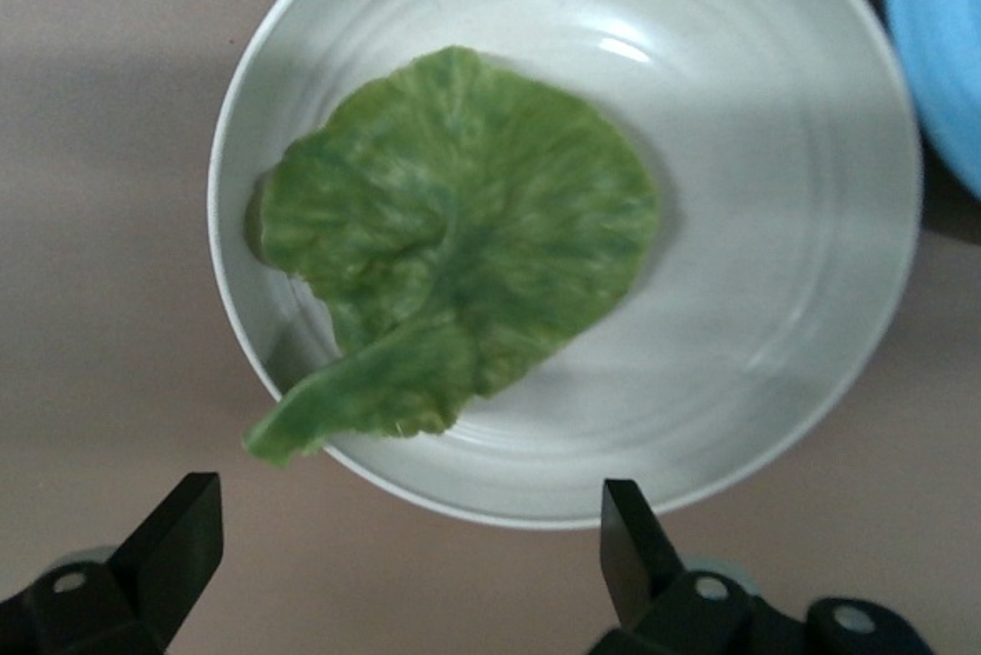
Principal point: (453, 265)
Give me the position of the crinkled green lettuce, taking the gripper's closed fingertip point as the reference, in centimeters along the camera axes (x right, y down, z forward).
[1.5, -7.7, 3.1]
